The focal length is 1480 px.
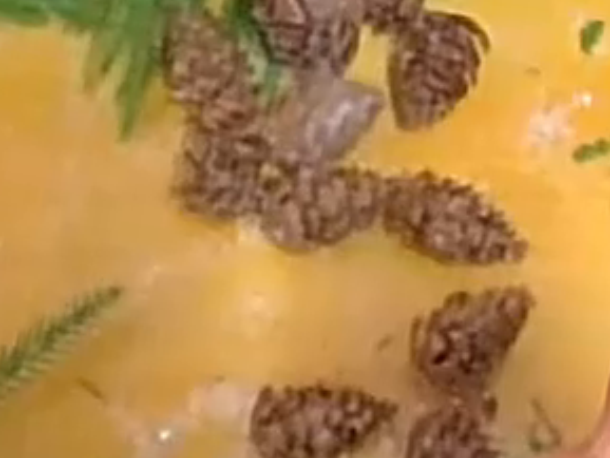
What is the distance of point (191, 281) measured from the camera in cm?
41.3

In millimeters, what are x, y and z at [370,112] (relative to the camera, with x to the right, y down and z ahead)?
(18, -33, 416)

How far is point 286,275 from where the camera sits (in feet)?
1.356

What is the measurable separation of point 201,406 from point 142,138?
0.267 ft

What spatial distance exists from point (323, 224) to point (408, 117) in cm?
4.3

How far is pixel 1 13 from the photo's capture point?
44.6cm

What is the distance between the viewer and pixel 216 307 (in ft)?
1.346

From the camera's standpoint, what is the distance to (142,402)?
40.0cm

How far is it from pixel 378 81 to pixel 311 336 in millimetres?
78

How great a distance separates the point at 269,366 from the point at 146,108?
0.085m

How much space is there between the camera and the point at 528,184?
0.421m

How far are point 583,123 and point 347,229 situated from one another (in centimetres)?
7.9

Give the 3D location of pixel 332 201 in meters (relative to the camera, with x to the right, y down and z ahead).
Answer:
(0.007, -0.007, 0.400)

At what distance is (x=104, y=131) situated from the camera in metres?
0.431

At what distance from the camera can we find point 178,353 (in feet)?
1.329

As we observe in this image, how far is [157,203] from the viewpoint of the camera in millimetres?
422

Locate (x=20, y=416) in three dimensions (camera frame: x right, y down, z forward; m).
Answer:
(-0.074, 0.049, 0.397)
